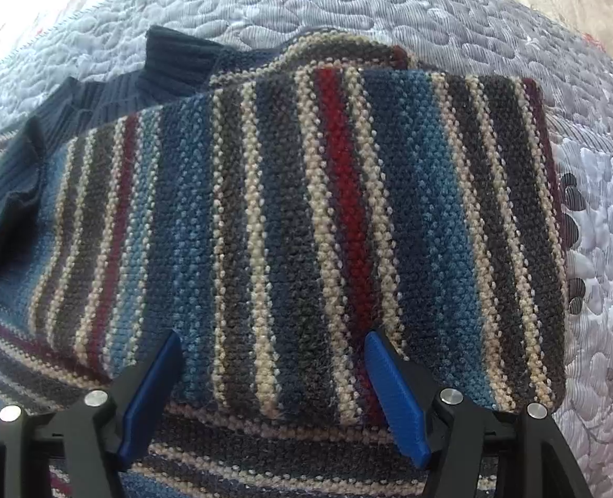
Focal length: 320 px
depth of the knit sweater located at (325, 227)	123 mm
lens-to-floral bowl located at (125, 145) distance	not in view
